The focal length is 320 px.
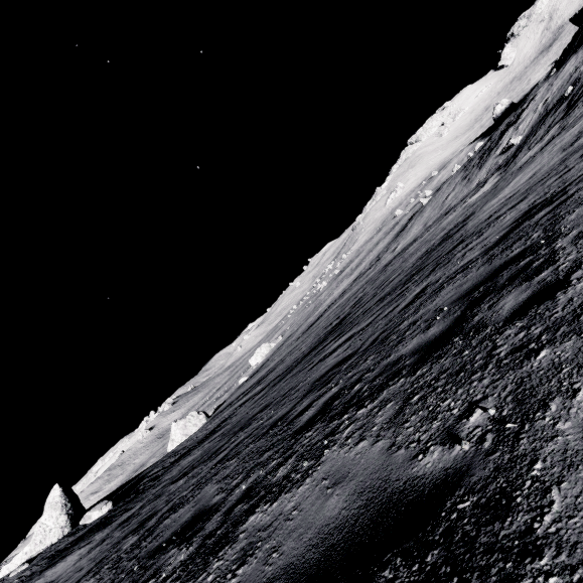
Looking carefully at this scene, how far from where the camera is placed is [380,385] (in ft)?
13.0

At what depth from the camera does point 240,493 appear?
13.9 feet

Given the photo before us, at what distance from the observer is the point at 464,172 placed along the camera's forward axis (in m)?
34.9

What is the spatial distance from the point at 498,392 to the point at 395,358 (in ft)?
8.02

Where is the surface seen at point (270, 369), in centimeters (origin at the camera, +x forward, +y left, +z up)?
(3261, 212, -782)

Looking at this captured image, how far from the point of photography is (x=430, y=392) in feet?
9.10

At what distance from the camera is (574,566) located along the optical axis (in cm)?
103

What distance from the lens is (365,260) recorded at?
209 ft

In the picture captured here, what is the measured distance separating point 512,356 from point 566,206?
4369 mm

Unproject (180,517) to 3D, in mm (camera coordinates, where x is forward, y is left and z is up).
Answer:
(5567, 1892, -3856)

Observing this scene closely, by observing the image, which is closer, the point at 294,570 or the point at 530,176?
the point at 294,570

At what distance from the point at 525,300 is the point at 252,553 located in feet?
10.7

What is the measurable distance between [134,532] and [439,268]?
995 cm

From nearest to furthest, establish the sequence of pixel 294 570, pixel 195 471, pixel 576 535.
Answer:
pixel 576 535, pixel 294 570, pixel 195 471

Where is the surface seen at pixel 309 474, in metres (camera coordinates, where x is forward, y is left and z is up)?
(3.13, -0.17, -1.76)

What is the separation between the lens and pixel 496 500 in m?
1.43

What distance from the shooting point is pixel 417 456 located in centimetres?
212

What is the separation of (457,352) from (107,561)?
8.15 m

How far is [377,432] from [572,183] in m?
7.42

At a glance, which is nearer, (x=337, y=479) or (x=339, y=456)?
(x=337, y=479)

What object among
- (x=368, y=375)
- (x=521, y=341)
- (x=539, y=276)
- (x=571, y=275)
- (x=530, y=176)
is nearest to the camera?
(x=521, y=341)

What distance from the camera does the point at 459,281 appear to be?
5.88 meters
